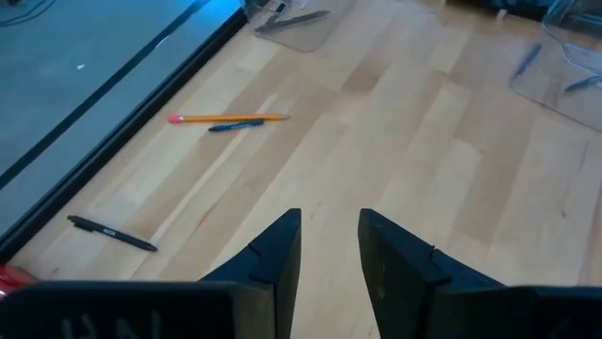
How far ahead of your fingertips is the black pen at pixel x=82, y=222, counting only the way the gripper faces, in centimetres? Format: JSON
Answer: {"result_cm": 27.3}
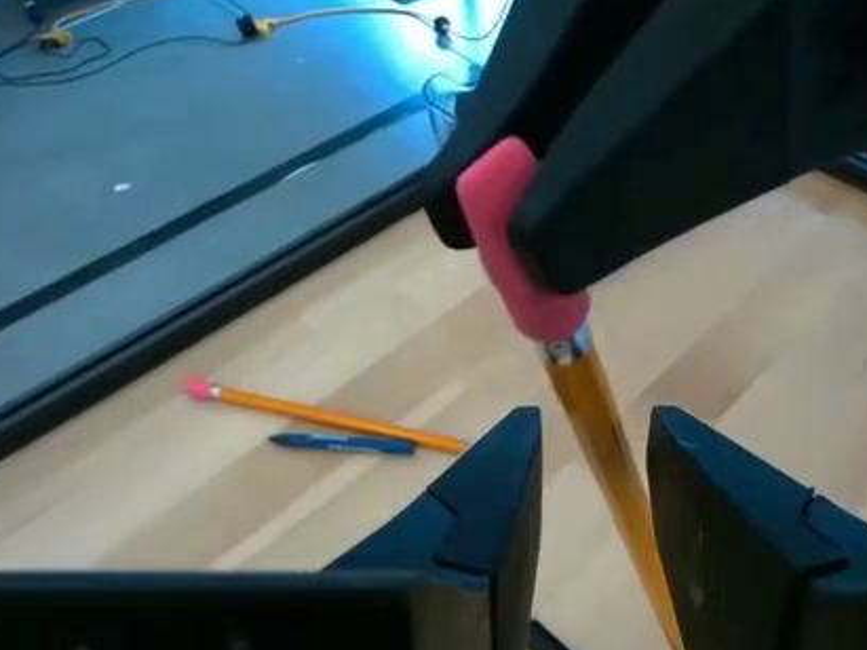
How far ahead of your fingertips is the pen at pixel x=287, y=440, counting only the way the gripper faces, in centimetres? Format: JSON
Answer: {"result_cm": 26.5}
